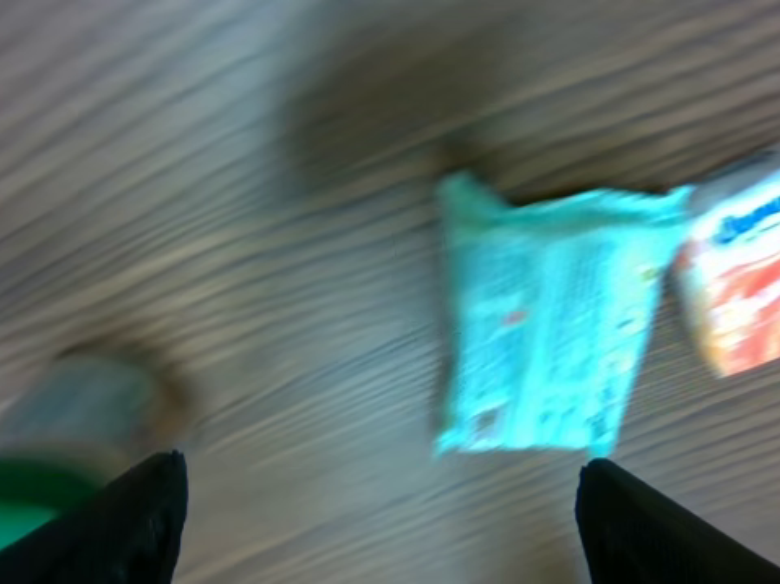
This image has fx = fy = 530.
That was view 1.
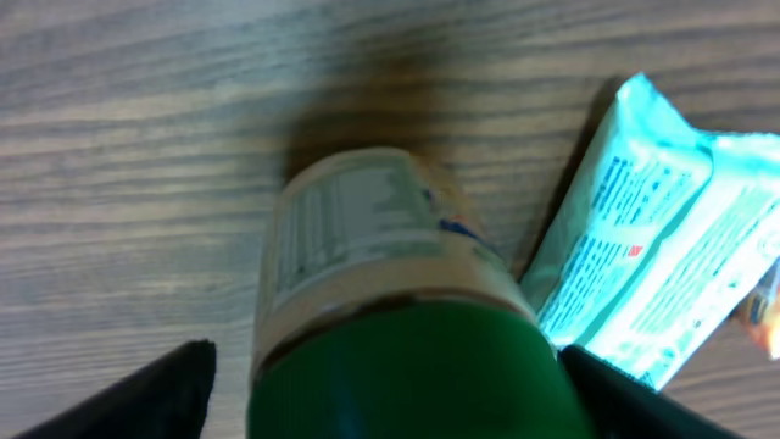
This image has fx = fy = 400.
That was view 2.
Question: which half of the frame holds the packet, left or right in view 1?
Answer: Right.

